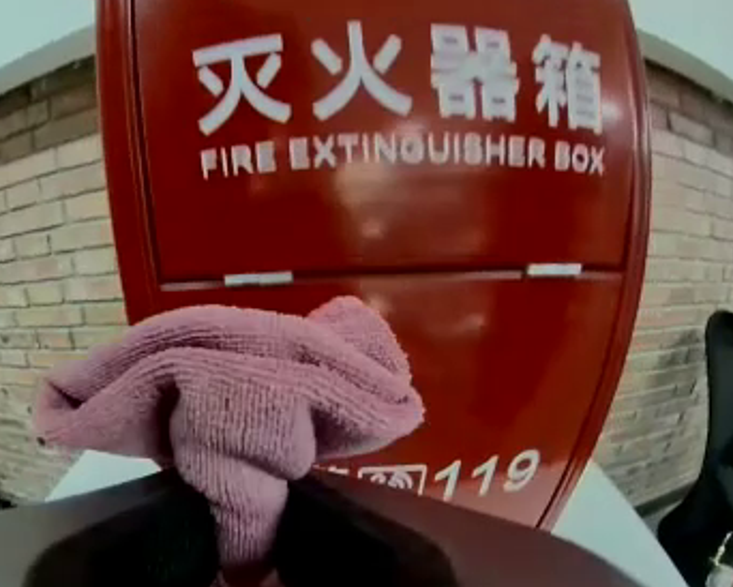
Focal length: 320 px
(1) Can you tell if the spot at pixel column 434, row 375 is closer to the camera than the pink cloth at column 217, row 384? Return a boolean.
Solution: false
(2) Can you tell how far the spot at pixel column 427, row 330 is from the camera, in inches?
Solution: approximately 7.1 inches
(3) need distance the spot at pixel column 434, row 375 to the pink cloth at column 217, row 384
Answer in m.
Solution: approximately 0.146 metres
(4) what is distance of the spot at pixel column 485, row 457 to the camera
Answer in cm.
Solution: approximately 21.2 centimetres
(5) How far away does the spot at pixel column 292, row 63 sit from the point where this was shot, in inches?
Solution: approximately 5.3 inches
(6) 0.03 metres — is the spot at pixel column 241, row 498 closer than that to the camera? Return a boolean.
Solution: false
